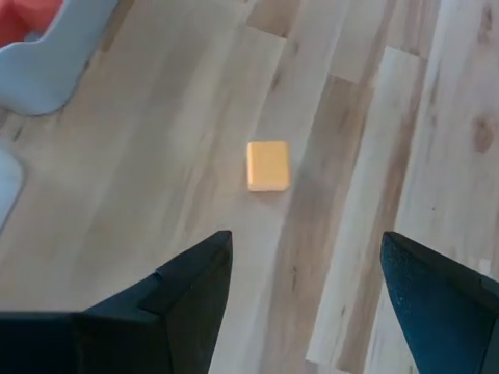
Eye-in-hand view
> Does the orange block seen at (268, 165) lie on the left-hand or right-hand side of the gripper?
Left
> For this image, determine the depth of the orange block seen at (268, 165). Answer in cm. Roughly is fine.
24cm
